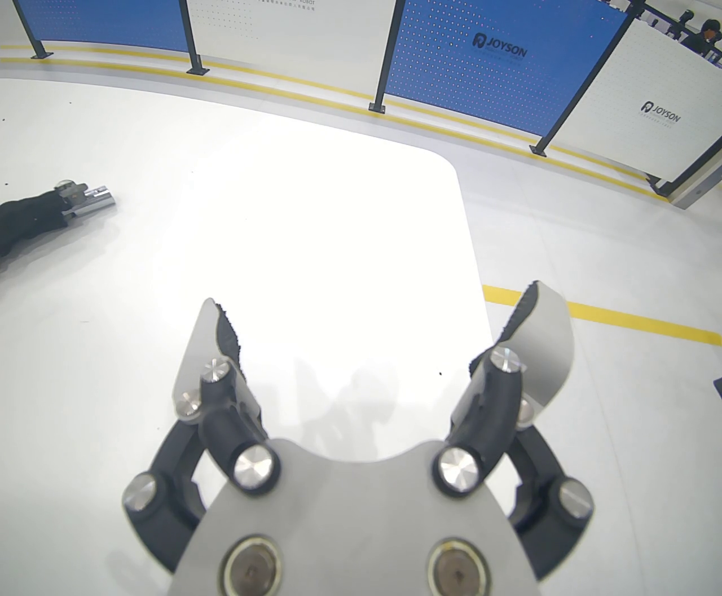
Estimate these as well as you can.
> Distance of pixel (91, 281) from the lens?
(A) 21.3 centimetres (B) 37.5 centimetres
A
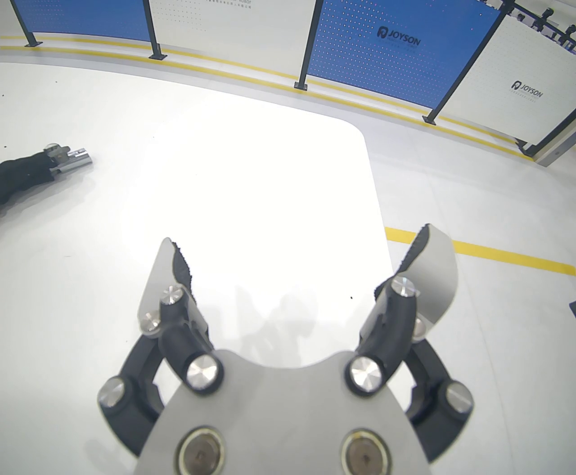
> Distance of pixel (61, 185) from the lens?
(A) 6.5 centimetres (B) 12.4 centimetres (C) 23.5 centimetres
C
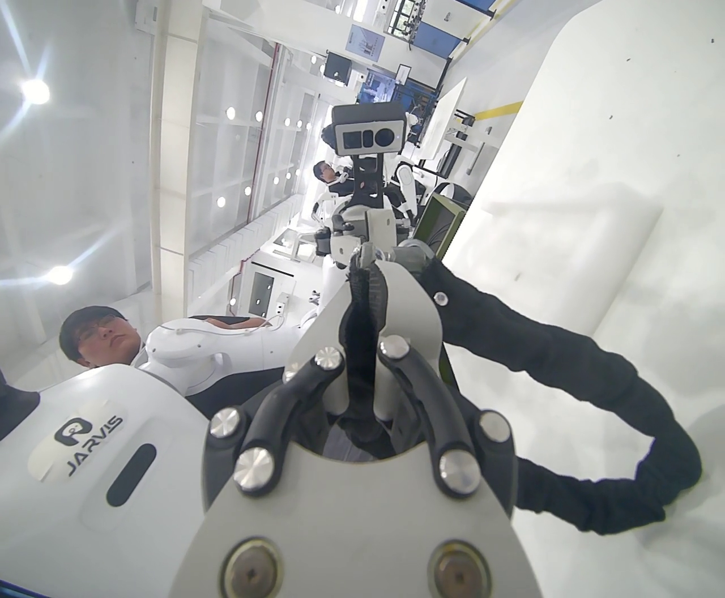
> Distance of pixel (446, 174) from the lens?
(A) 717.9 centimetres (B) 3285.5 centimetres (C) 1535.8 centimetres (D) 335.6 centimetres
D
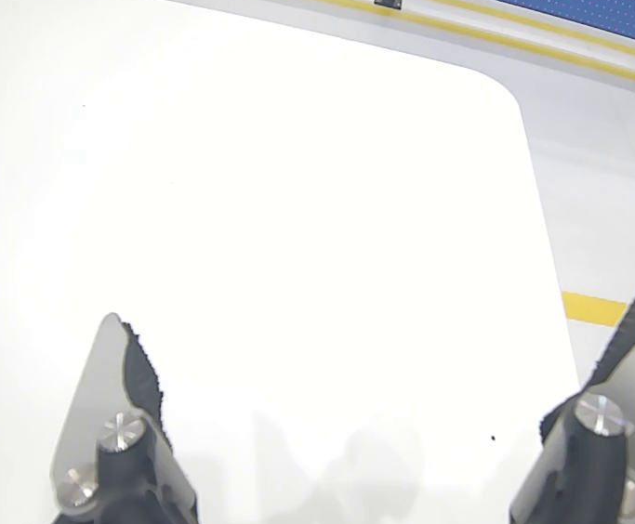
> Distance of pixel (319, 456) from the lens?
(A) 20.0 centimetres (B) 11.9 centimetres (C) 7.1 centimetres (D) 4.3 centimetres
A
